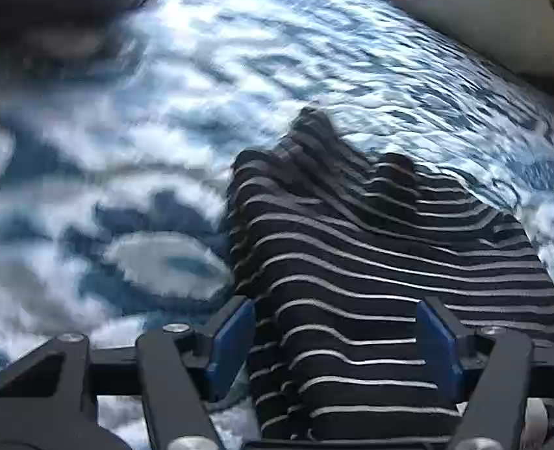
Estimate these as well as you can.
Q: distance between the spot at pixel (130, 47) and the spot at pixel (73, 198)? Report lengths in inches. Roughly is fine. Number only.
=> 7
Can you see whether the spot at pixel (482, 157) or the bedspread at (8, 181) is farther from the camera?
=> spot at pixel (482, 157)
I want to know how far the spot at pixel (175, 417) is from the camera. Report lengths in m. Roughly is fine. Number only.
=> 0.07
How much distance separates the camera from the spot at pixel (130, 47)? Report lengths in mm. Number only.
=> 340
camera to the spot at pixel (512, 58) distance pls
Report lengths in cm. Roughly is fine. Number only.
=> 89
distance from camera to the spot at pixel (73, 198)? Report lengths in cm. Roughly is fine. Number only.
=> 22
